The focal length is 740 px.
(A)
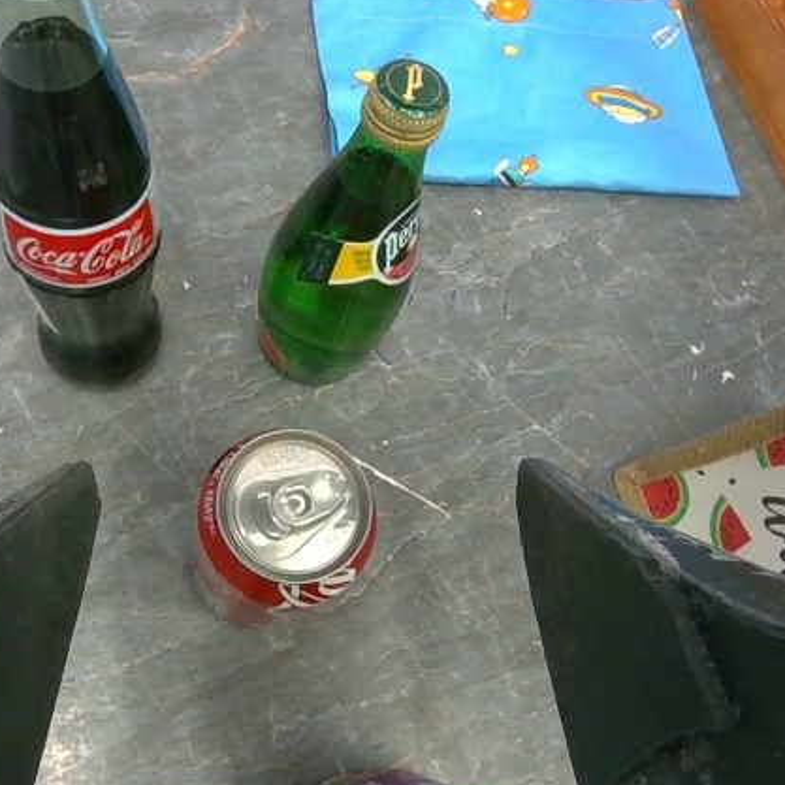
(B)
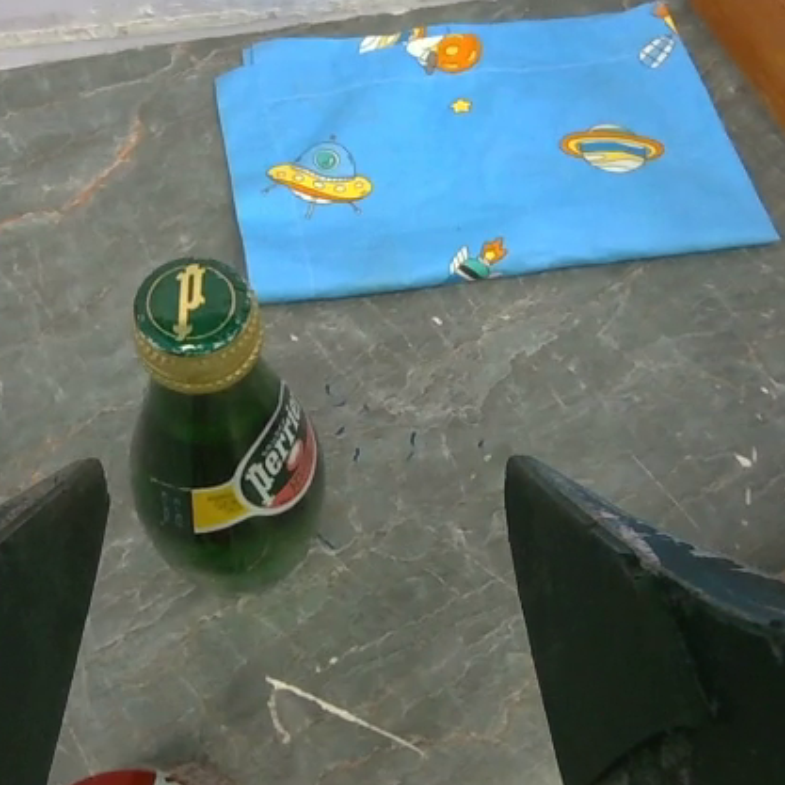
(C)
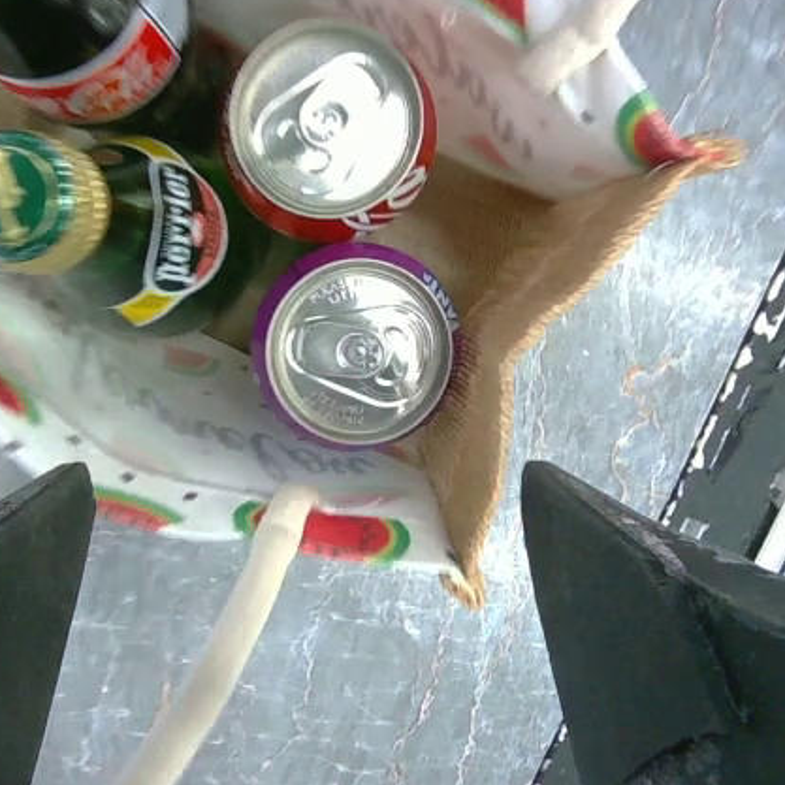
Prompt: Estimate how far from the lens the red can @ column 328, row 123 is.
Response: Roughly 20.3 cm from the viewpoint.

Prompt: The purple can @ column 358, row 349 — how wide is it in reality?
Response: I'd estimate 5.9 cm.

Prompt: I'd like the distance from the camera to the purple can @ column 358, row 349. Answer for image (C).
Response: Roughly 21.2 cm from the viewpoint.

